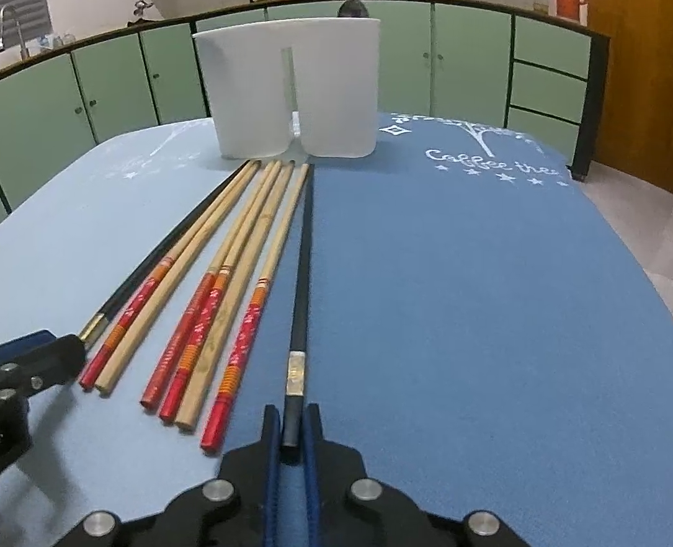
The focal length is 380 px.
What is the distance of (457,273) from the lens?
0.193m

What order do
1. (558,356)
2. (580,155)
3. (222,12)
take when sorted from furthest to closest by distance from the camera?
(222,12), (580,155), (558,356)

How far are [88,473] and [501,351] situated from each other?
0.173 metres

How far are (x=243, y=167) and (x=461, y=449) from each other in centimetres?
26.7

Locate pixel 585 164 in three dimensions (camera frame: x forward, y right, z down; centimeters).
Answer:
(154.2, 124.4, -57.7)

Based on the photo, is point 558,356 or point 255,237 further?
point 255,237

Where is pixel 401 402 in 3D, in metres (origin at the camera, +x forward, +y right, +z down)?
(0.132, 0.024, 0.046)

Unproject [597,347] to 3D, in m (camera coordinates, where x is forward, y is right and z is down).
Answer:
(0.152, 0.129, 0.030)

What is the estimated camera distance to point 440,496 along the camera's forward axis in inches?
4.06

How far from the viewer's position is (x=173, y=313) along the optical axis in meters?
0.170

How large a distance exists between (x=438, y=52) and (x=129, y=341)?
184.0 cm

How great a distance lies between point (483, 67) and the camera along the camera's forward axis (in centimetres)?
149.0

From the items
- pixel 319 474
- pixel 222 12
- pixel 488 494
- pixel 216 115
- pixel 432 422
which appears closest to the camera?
pixel 319 474

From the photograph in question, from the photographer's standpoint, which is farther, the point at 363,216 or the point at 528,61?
the point at 528,61

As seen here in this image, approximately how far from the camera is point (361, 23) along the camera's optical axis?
0.799ft

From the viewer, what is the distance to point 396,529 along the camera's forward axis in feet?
0.192

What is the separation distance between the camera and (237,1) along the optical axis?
206.3 cm

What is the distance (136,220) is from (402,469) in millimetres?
241

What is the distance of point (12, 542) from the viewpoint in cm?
7.3

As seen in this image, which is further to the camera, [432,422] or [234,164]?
[234,164]

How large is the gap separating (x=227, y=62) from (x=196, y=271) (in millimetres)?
188

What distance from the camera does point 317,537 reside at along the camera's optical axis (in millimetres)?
61

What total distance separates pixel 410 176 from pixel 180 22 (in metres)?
2.130
